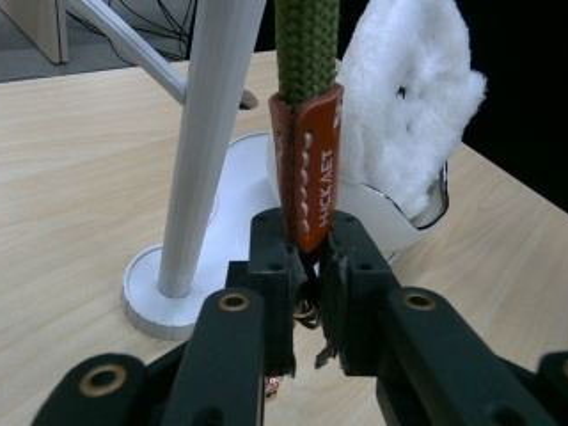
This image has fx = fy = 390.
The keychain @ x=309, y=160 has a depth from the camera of 7 centimeters.
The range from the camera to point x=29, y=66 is 140 centimeters.
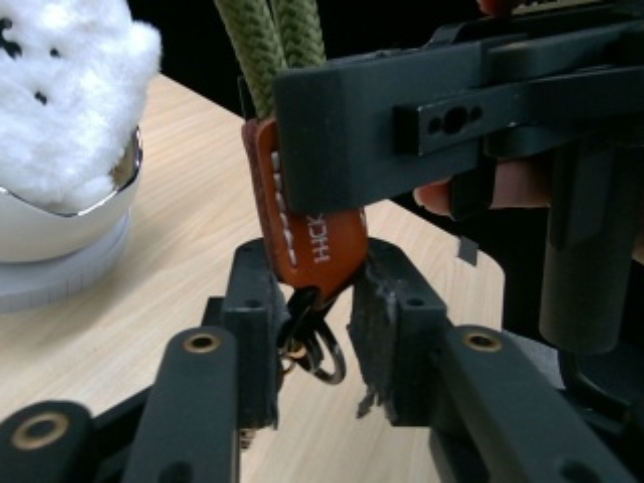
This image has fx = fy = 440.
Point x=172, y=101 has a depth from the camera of 48 centimeters.
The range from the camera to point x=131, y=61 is 24 centimeters.
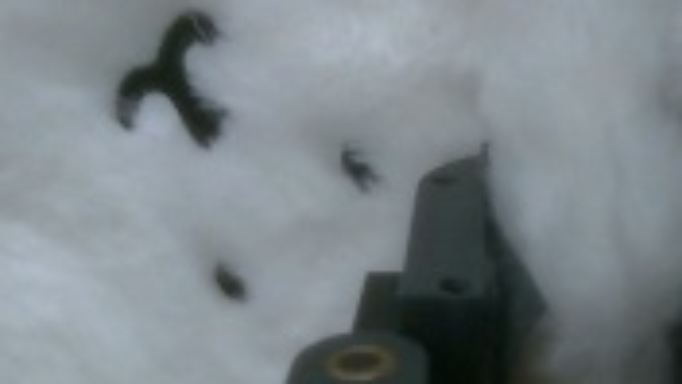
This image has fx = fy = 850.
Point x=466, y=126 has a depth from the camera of 10 centimeters.
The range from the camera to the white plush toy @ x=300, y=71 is 11 centimeters.
